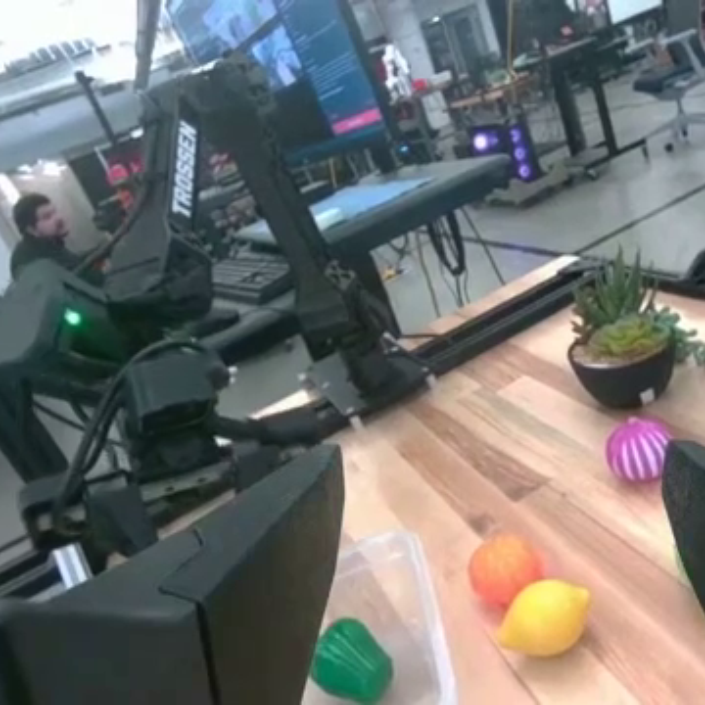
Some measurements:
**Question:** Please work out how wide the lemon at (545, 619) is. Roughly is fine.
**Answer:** 5cm

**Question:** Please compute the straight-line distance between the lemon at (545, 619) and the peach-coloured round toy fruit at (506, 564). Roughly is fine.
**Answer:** 6cm

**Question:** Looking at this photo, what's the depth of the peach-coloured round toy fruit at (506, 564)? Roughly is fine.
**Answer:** 44cm

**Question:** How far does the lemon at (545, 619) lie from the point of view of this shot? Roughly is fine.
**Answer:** 39cm

